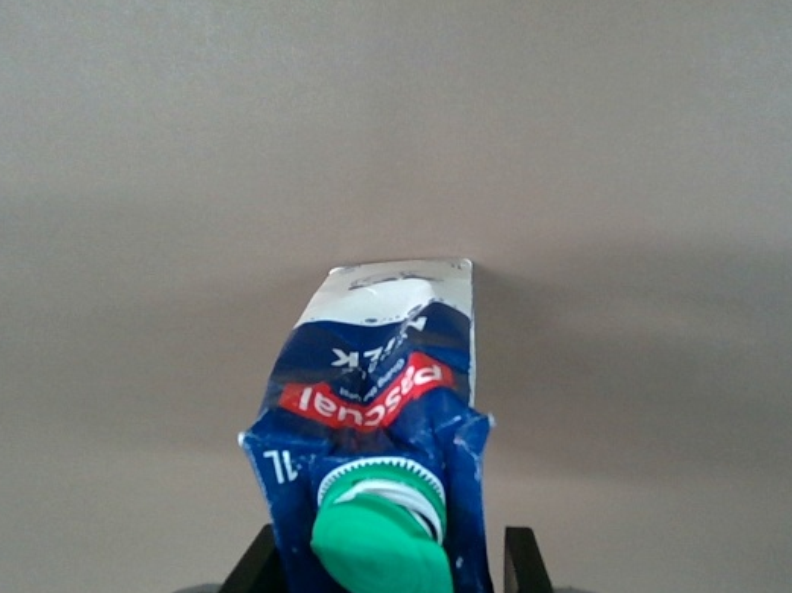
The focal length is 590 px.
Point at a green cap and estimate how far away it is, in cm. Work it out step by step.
Location: (379, 529)
Endpoints: (313, 532), (443, 532)
Size in pixels = 443 - 313 = 130 px
Physical size ≈ 3.0 cm
Distance from the camera = focal length × physical size / size in pixels = 590 × 3.0 / 130 = 13.6 cm
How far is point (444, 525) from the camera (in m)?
0.137
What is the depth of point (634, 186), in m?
0.292
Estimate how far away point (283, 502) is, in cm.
14.1
